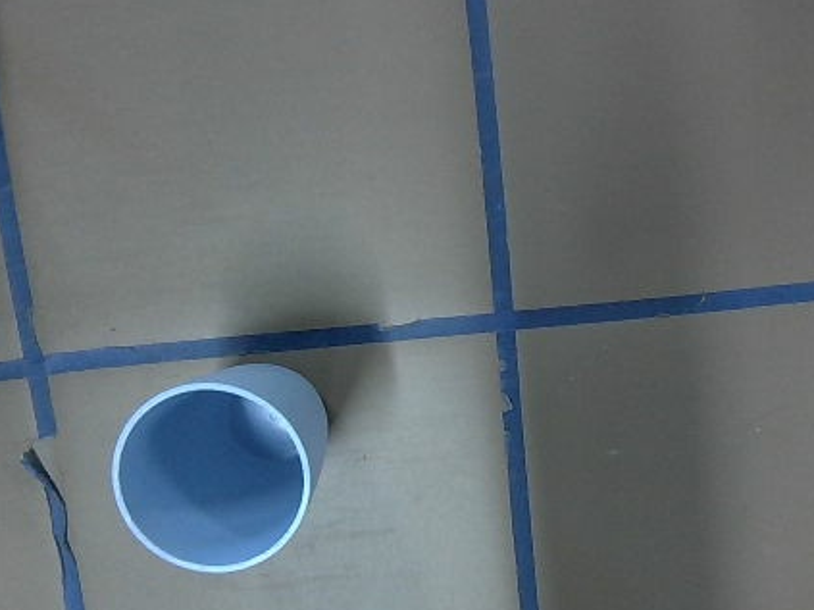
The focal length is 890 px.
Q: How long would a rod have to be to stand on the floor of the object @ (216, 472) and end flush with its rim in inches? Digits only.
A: 4
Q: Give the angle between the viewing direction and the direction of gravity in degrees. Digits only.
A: 9
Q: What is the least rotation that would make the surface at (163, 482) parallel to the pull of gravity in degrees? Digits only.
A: 7
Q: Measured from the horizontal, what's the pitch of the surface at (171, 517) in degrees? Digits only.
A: 84
